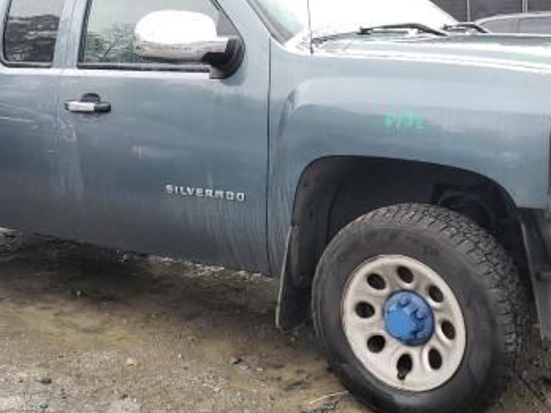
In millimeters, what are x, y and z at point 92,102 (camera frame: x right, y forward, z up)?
(-846, 3751, 484)

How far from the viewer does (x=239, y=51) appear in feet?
10.8

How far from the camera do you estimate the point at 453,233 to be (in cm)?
289

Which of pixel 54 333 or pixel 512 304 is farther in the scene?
pixel 54 333

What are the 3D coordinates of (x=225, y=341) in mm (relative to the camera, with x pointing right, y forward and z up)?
(-246, 4041, -662)

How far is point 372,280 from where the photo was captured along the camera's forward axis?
3.11 metres

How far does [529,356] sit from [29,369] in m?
2.28

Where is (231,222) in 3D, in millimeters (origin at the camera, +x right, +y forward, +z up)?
(-184, 3435, -66)

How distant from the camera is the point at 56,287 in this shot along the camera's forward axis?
16.4ft

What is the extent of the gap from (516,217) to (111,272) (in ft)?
9.98

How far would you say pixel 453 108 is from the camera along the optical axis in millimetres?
2790

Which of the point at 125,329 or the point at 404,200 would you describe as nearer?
the point at 404,200

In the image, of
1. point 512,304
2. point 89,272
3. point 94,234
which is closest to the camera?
point 512,304

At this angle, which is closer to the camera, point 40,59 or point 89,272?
point 40,59

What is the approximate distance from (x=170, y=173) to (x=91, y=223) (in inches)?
25.3

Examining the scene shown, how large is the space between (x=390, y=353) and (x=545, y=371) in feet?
3.02

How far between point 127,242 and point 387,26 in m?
1.58

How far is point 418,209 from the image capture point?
3.01 m

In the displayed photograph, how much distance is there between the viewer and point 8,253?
5.81 meters

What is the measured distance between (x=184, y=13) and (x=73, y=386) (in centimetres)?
165

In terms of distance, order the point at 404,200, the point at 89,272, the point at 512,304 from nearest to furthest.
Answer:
the point at 512,304, the point at 404,200, the point at 89,272

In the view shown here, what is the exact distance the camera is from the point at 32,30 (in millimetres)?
4155

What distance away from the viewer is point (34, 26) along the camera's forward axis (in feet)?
13.6
